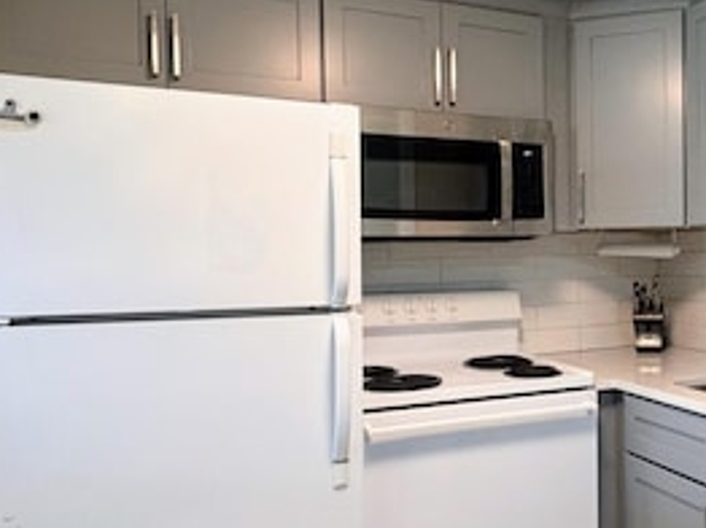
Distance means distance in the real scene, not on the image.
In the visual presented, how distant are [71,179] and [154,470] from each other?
2.10 ft

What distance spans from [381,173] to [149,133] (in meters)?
0.81

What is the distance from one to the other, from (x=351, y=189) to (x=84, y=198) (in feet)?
1.81

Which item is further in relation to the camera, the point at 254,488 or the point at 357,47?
the point at 357,47

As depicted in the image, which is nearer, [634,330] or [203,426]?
[203,426]

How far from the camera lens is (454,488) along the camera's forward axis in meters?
2.05

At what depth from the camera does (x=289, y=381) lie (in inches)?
71.6

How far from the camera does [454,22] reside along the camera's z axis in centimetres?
250

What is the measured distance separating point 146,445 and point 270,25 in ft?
4.20

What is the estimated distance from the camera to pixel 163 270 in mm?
1766

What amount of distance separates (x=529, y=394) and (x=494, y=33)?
49.5 inches

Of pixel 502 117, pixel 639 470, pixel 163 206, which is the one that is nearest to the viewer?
pixel 163 206

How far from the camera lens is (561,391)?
2.11m

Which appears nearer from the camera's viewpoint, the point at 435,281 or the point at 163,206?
the point at 163,206

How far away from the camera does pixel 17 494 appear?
173cm

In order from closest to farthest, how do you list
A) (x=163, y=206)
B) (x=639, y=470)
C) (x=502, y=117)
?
(x=163, y=206) < (x=639, y=470) < (x=502, y=117)

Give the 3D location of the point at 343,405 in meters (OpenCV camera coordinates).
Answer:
(0.00, 0.34, 1.81)

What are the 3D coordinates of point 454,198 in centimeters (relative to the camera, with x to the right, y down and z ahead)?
(35, -22, 244)

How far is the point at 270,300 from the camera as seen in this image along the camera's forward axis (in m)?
1.81

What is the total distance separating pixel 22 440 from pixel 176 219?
0.54 meters

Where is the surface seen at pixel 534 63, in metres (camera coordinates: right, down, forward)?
(0.65, -0.71, 2.56)

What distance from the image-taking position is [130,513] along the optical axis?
5.75ft

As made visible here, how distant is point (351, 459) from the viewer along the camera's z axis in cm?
185
